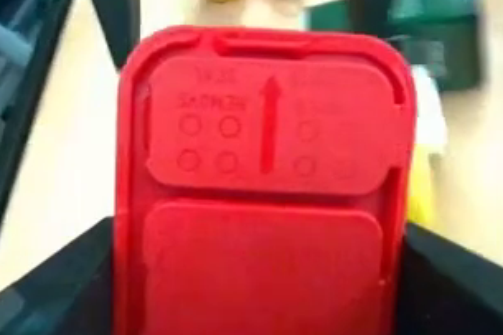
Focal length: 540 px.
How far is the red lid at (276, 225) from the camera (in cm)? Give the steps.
True span ≈ 4.7 cm
Edges: (114, 218), (402, 232)
Apparent span = sqrt((402 - 114)^2 + (232 - 218)^2) = 288 px
Depth = focal length * true span / apparent span = 540 * 4.7 / 288 = 8.8 cm
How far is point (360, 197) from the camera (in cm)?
8.6
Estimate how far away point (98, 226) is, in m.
0.097
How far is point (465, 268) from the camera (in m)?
0.077
